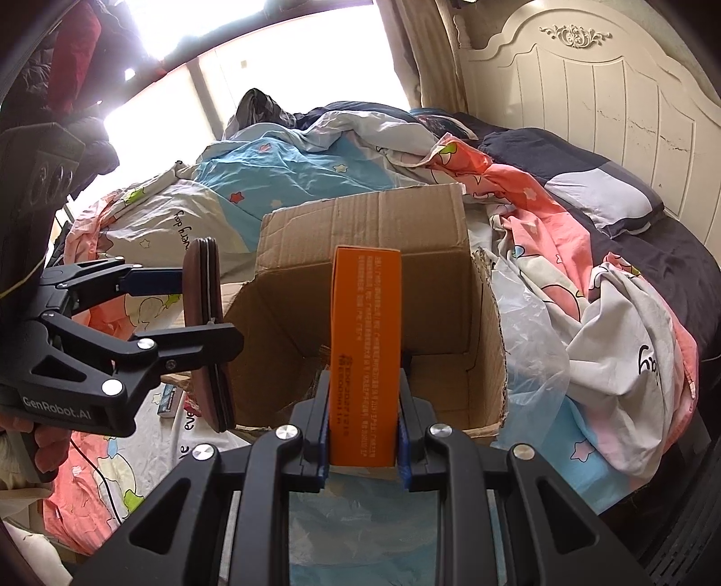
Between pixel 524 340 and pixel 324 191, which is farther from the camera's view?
pixel 324 191

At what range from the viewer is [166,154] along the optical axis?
0.99m

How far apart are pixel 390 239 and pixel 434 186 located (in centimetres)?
7.5

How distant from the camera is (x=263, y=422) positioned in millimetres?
291

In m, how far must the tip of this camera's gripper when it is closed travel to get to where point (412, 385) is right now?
0.20

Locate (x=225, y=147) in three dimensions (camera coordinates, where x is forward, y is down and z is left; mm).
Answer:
(566, -418, 354)

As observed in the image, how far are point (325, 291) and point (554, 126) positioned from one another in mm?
1140

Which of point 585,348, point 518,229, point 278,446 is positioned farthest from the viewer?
point 518,229

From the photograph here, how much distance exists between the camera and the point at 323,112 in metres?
0.63

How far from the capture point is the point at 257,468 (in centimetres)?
6.1

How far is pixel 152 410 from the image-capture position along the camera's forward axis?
38.3cm

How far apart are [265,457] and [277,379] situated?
0.28m

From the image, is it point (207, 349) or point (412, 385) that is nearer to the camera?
point (207, 349)

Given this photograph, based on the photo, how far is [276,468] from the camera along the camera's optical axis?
2.44 inches

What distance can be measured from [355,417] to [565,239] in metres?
0.46

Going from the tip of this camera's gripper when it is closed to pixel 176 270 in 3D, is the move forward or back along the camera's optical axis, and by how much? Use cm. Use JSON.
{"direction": "forward", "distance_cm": 2.7}

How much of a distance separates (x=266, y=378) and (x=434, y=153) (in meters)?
0.50

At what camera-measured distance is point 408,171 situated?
0.54 m

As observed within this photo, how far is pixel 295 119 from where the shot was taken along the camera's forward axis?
0.71 m

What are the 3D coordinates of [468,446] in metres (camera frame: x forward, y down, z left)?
(0.069, 0.040, -0.031)

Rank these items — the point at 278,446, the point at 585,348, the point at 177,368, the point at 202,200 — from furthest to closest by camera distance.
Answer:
the point at 202,200 → the point at 585,348 → the point at 177,368 → the point at 278,446

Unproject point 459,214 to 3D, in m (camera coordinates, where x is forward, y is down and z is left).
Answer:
(0.239, -0.089, -0.092)

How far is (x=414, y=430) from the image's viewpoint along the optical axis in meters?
0.08

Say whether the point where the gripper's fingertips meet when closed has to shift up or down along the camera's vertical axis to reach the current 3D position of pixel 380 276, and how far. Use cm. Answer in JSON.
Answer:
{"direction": "up", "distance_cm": 4.7}

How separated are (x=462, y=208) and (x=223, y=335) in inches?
9.00

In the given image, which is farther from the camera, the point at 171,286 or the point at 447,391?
the point at 447,391

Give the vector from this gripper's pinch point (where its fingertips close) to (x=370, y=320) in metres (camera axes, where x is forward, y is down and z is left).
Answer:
(-0.040, -0.033, -0.002)
